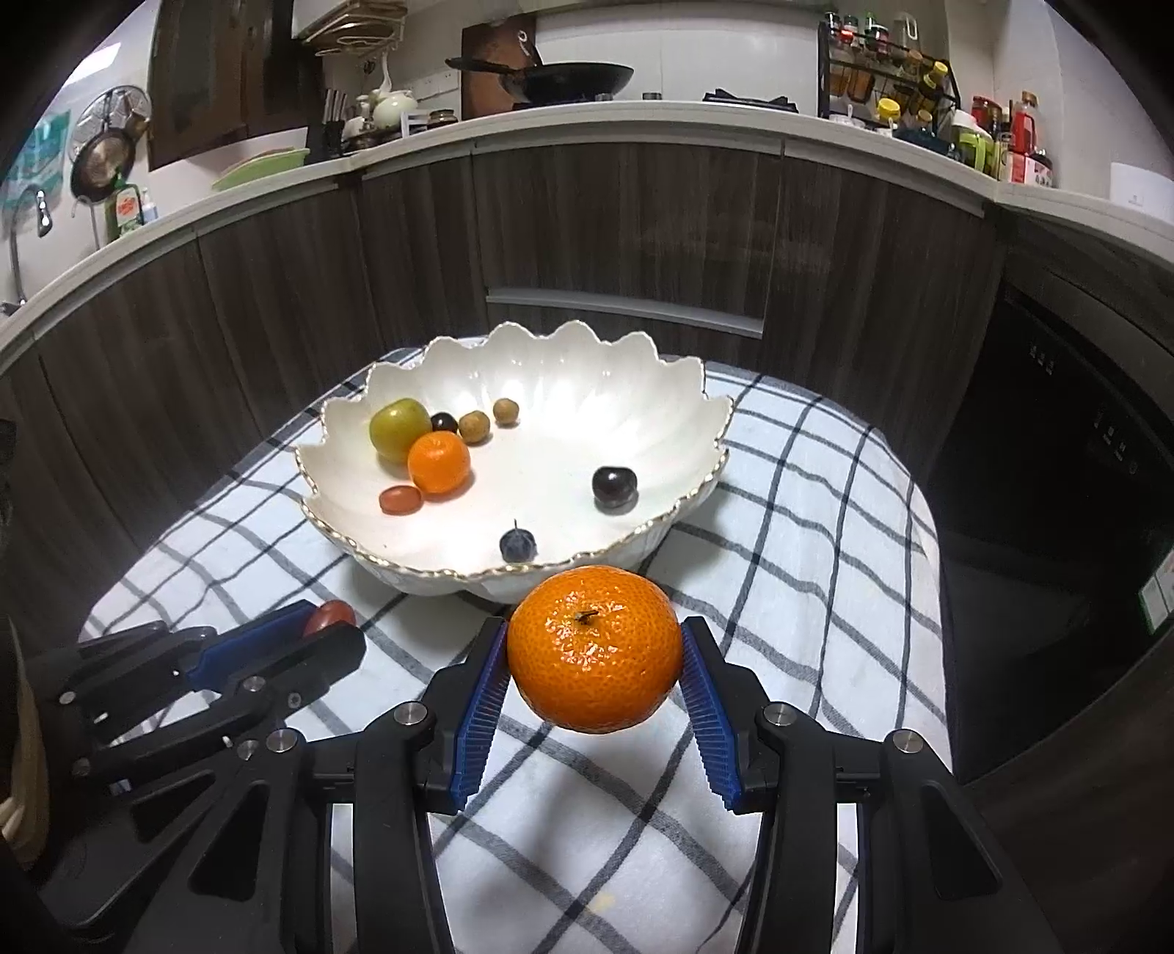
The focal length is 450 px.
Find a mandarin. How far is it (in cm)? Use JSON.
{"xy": [593, 641], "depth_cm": 9.9}
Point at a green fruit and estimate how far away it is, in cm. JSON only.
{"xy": [397, 425], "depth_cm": 29.6}
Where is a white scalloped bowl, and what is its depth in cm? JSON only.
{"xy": [596, 402], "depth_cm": 37.0}
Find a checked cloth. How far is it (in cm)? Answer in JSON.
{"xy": [588, 842], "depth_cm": 14.9}
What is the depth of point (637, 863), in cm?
14.0
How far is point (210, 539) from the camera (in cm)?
27.5
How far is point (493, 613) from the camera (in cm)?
24.2
